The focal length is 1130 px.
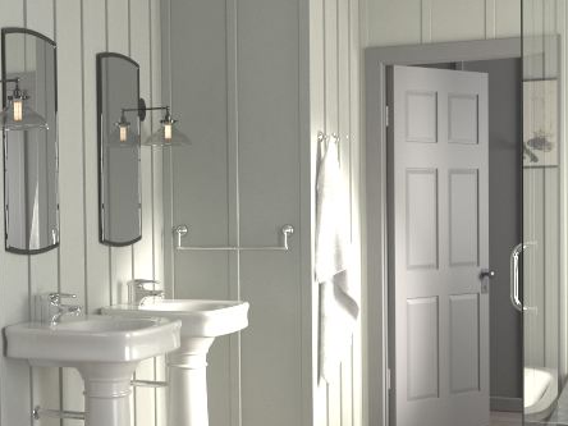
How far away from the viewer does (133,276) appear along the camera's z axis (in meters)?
5.27

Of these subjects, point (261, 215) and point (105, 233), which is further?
point (261, 215)

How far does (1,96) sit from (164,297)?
1.78m

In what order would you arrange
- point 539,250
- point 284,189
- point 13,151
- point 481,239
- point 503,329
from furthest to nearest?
point 503,329 → point 481,239 → point 284,189 → point 13,151 → point 539,250

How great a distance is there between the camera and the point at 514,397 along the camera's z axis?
747 centimetres

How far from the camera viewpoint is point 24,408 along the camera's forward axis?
431 cm

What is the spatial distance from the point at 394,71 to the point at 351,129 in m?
0.48

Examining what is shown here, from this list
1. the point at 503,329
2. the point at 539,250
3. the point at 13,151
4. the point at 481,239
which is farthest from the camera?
the point at 503,329

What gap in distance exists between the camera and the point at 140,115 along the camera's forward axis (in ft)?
17.5

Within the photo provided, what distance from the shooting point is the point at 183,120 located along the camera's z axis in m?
5.61

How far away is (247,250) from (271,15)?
3.70 feet

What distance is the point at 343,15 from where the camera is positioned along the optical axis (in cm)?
606

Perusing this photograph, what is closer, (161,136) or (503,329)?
(161,136)

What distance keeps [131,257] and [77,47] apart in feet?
3.46

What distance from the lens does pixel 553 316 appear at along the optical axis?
10.8 feet

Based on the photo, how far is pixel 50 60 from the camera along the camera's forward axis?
14.8 ft

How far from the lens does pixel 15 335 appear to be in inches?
161

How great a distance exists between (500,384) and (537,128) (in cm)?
445

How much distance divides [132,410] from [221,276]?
0.79 m

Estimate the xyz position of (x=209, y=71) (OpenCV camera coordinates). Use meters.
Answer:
(-0.37, -0.70, 5.57)

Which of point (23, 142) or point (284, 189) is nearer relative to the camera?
point (23, 142)

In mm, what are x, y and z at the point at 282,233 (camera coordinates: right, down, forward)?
(-13, 99, 5472)

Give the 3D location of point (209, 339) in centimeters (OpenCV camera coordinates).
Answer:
(-33, 56, 498)
